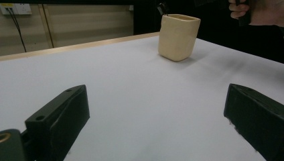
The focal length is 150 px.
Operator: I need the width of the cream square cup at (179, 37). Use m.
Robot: 0.096 m.
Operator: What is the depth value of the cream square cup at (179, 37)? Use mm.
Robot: 359 mm.
